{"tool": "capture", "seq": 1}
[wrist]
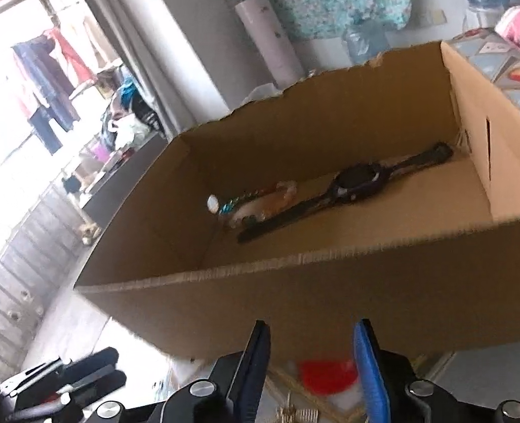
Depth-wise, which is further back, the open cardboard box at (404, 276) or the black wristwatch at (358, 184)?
black wristwatch
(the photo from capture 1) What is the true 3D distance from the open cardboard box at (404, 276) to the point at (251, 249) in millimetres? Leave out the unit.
208
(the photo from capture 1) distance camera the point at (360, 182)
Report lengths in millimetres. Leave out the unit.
259
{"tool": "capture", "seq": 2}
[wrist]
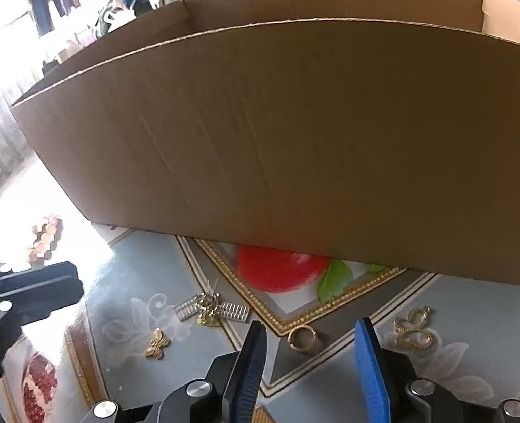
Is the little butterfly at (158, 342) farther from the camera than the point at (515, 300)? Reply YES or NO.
YES
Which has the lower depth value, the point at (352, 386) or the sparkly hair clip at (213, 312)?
point at (352, 386)
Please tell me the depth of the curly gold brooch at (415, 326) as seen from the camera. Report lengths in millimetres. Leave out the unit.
113
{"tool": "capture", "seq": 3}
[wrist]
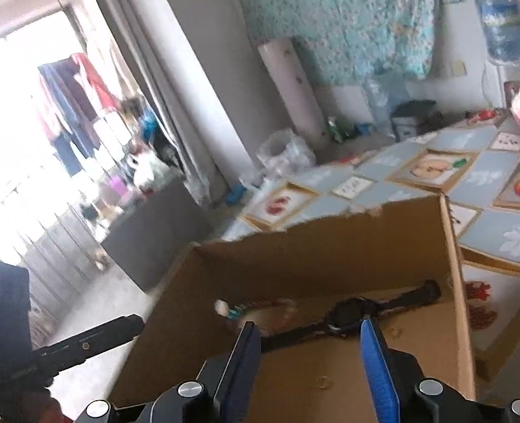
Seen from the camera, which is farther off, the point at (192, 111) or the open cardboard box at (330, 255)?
point at (192, 111)
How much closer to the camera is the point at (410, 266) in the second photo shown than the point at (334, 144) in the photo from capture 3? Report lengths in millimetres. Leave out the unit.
1795
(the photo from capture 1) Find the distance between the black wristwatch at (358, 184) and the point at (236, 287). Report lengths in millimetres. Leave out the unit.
174
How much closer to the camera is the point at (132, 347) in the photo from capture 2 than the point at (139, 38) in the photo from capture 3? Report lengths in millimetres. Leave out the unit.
1408
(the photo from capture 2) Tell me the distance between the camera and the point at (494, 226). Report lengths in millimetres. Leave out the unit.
88
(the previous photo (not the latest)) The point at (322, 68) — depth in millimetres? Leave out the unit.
72
